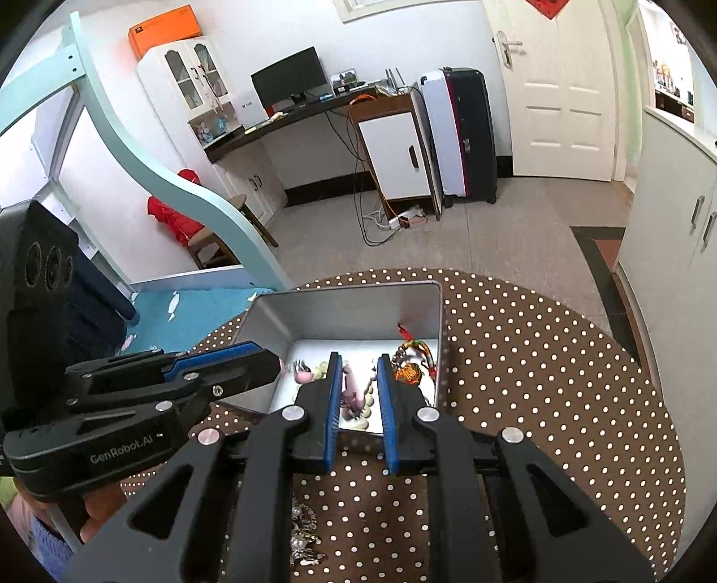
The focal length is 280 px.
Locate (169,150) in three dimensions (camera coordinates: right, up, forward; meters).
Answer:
(-1.358, 1.026, 1.448)

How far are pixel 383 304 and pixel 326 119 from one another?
2042 mm

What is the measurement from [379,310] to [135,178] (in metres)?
0.831

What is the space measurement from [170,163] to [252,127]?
66.9 cm

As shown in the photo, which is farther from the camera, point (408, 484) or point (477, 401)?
point (477, 401)

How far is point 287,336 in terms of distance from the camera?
24.6cm

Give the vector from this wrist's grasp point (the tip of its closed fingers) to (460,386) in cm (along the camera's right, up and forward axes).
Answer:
(7.3, -3.0, 5.3)

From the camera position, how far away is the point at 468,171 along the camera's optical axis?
4.448ft

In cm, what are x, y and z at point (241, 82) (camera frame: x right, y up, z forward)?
(-89.2, 161.0, 151.6)

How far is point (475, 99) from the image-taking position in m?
1.025

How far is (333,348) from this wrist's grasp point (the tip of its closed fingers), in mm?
113

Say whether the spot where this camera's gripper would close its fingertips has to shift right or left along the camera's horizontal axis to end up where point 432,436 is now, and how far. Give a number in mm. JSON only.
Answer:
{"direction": "right", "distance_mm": 21}

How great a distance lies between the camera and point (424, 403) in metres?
0.089

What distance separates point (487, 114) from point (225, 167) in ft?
5.702

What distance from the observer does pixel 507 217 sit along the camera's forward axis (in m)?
1.344

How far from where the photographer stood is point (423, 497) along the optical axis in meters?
0.138

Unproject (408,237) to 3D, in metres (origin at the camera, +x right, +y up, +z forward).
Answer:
(0.276, 0.307, 1.474)

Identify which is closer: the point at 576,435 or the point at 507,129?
the point at 576,435

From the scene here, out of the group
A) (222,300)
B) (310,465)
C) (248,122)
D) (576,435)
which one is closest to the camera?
(310,465)

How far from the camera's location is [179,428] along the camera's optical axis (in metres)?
0.073

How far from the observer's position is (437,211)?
1464 millimetres

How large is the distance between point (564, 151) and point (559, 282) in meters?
1.101

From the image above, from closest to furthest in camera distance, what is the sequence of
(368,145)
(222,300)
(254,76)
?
(222,300), (368,145), (254,76)

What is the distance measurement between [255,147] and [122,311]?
1.665 m

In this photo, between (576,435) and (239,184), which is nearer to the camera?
(576,435)

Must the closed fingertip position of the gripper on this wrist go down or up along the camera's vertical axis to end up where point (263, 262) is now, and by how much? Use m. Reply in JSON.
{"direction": "up", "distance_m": 0.119}

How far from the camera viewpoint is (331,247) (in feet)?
5.390
